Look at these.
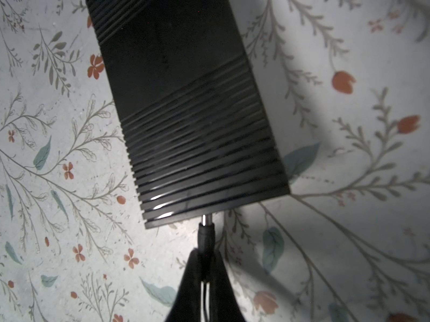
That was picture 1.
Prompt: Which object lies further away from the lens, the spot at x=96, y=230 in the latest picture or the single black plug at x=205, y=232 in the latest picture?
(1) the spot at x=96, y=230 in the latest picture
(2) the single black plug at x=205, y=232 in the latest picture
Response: 1

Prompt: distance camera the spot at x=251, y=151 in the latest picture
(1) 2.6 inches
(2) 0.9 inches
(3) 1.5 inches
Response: 1

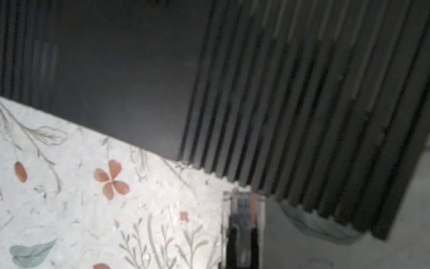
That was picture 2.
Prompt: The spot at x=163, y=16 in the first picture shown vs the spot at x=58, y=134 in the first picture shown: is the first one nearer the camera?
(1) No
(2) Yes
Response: 2

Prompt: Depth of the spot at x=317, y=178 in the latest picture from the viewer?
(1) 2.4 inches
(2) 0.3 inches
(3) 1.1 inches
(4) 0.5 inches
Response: 1

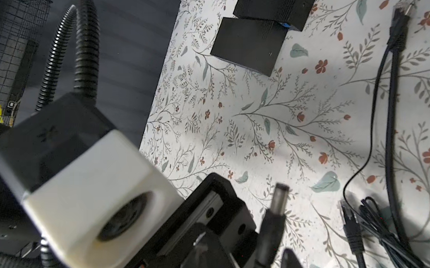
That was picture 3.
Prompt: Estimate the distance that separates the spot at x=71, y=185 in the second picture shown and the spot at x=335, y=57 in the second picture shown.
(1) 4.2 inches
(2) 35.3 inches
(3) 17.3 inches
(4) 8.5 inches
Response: 1

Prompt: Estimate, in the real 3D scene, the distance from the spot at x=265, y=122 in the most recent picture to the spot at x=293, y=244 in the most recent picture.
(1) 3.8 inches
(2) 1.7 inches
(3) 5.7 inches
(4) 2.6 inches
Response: 3

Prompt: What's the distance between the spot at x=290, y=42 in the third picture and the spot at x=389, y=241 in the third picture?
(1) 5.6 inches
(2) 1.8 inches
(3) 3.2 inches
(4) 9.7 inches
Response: 4

